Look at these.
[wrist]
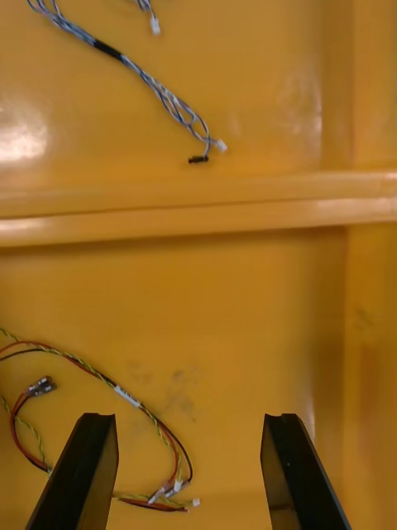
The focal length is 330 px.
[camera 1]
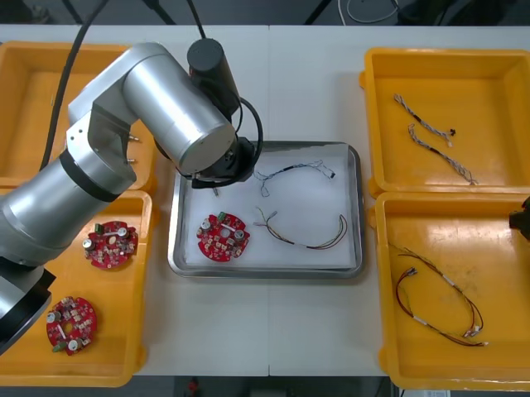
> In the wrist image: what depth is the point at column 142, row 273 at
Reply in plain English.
24.9 centimetres from the camera.
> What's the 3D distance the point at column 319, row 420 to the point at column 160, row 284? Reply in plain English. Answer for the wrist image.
About 17.7 centimetres.
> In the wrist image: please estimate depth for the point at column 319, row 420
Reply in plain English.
27.4 centimetres from the camera.
